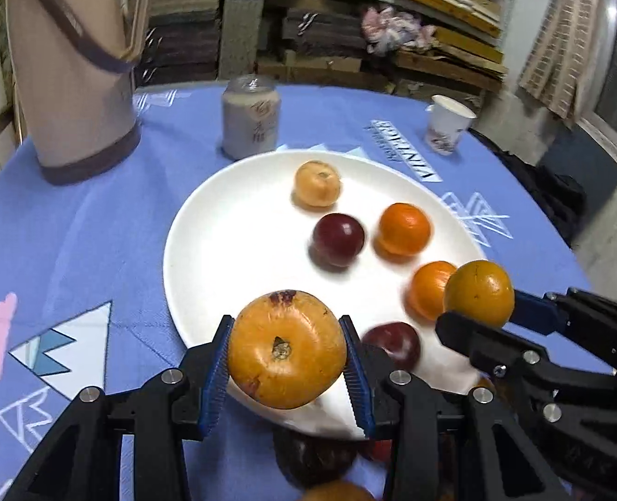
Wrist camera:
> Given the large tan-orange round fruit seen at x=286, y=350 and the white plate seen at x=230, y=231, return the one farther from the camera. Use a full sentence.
Of the two, the large tan-orange round fruit seen at x=286, y=350 and the white plate seen at x=230, y=231, the farther is the white plate.
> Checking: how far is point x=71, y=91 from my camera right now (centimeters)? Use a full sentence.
The range from the camera to point x=71, y=91 is 18.5 centimeters.
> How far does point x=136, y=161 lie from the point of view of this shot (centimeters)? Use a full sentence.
Looking through the camera, point x=136, y=161 is about 29.3 centimeters away.
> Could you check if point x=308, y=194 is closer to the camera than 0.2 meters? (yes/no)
no
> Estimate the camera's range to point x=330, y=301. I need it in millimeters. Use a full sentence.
Point x=330, y=301 lies at roughly 205 millimeters from the camera.
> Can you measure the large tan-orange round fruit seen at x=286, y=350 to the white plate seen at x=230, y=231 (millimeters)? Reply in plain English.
Straight-line distance, the large tan-orange round fruit seen at x=286, y=350 to the white plate seen at x=230, y=231: 154 millimeters.
